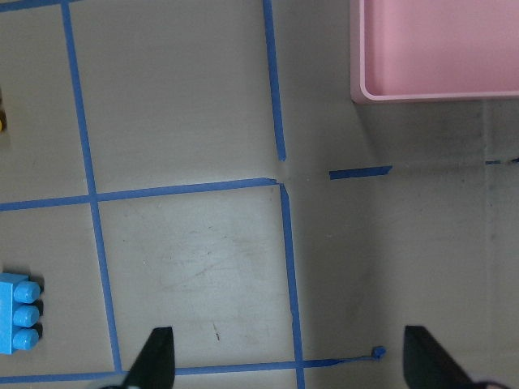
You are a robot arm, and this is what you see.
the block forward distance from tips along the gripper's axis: 295 mm
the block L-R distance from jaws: 315 mm to the left
